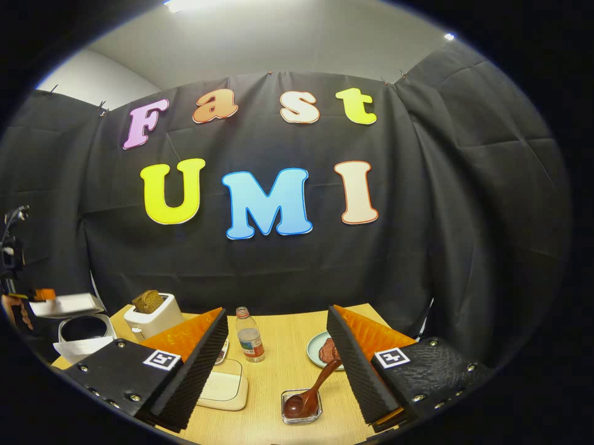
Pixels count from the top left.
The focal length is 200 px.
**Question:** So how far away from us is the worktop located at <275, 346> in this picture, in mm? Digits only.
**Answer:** 515

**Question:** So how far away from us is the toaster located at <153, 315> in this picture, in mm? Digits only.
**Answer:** 418

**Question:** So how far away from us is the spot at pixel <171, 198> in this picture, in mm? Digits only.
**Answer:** 752

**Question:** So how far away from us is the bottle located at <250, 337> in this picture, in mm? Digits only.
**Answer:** 420

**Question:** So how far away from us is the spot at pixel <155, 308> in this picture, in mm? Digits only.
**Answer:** 464

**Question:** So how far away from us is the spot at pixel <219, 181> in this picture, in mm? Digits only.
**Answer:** 787

